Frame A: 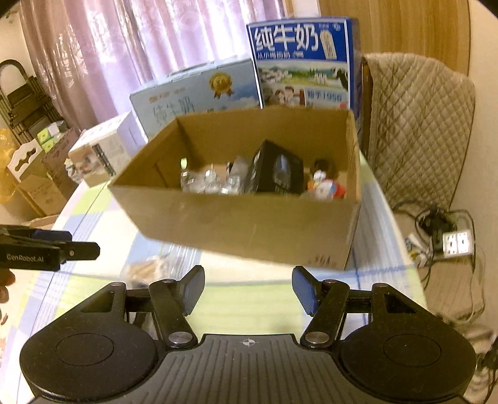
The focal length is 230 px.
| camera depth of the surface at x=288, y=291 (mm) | 284 |
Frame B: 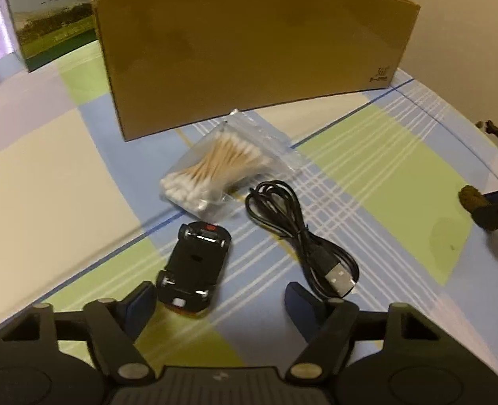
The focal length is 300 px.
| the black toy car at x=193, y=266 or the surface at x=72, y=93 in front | black toy car at x=193, y=266 |
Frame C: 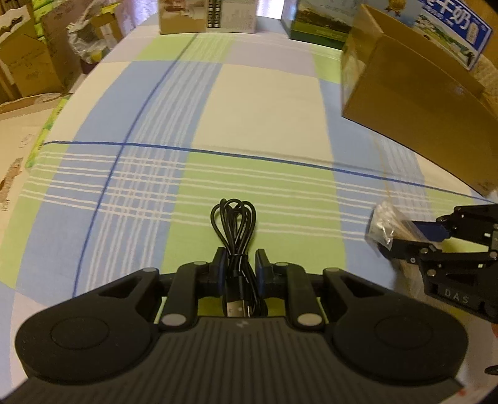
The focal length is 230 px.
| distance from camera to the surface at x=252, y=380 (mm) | 39 |
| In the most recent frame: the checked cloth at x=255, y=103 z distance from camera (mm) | 263 |
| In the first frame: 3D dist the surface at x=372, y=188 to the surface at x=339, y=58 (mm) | 252 |
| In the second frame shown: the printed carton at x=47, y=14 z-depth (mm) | 258 |
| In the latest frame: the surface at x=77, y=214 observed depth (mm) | 174 |
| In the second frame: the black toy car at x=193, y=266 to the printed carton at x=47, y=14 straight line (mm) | 377 |
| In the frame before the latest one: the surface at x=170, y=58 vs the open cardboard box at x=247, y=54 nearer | surface at x=170, y=58 |
